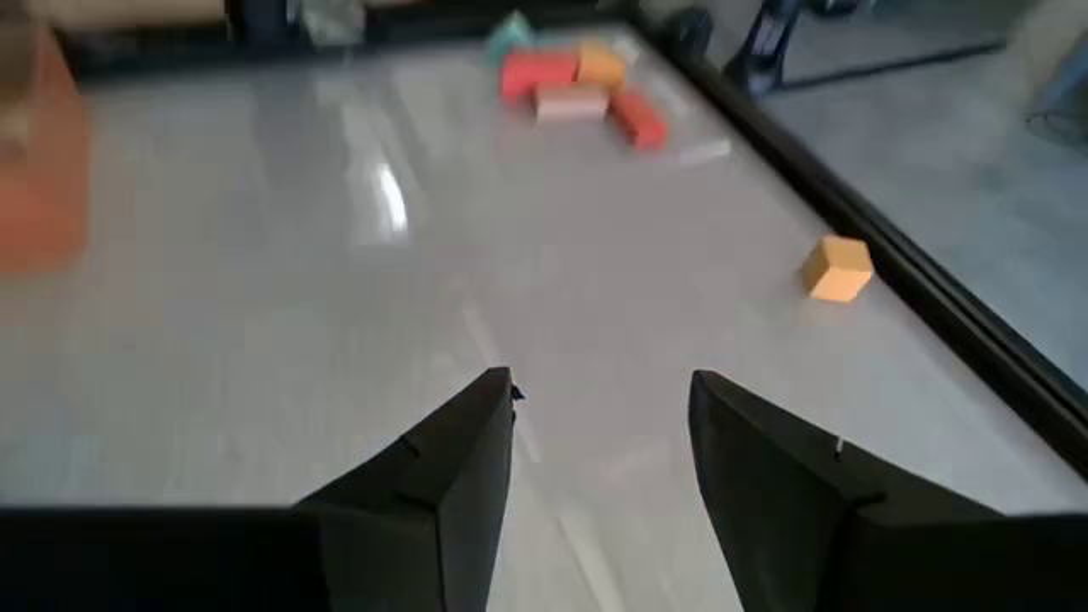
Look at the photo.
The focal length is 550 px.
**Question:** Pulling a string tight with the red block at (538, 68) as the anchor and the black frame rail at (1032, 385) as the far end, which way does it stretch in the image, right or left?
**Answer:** right

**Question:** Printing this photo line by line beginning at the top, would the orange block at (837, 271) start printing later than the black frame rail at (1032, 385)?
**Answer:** no

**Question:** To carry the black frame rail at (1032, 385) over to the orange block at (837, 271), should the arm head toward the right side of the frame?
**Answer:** no

